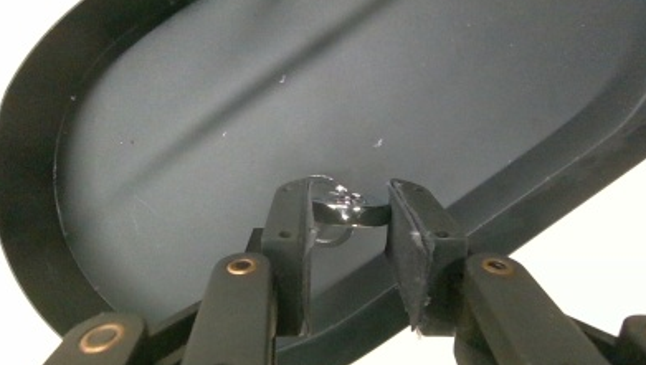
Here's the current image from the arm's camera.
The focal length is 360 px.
Depth-wise, which is further back, pixel 346,205 or pixel 195,28? Answer: pixel 195,28
Relative to the camera, is pixel 66,86 farther off than pixel 493,142? (yes/no) Answer: no
Estimate depth: pixel 408,175. Answer: 6.1 in
What's nearer the camera in this picture, pixel 251,270 or pixel 128,60? Answer: pixel 251,270
Estimate the distance that separates pixel 346,205 and pixel 66,86. Answer: 4.7 in
What's the as-the-crow-flies distance from pixel 493,142 to pixel 195,28? Answer: 5.3 in
how far between pixel 251,270 and pixel 408,175 Answer: 4.0 in
